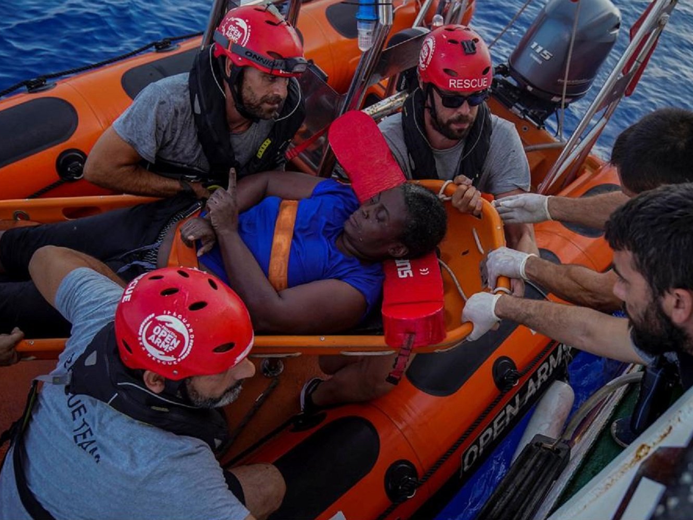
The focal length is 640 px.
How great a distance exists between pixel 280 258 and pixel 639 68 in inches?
100

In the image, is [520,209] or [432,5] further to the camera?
[432,5]

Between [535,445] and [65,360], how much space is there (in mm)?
1842

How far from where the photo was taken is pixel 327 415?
285 cm

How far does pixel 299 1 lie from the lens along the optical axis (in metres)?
3.74

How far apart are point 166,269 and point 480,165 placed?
182cm

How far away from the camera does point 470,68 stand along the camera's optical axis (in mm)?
2989

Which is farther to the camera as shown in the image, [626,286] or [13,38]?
[13,38]

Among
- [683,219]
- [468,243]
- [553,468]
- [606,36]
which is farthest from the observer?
[606,36]

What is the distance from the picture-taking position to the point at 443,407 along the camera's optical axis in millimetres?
2921

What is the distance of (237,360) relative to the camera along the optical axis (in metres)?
1.92

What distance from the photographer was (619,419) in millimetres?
2847

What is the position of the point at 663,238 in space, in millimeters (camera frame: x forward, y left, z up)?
(1702, -846, 56)

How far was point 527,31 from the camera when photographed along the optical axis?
4.71m

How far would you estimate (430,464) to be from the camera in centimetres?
284

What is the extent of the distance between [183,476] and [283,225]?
124 centimetres

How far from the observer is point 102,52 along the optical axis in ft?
20.8

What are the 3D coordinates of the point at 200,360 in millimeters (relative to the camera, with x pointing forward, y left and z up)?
(1845, 418, -287)

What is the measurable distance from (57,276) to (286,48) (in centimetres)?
134

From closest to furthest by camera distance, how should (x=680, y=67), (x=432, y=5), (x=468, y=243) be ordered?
1. (x=468, y=243)
2. (x=432, y=5)
3. (x=680, y=67)

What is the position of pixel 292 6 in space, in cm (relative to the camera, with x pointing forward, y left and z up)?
(376, 32, 148)

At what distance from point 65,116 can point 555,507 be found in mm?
3318
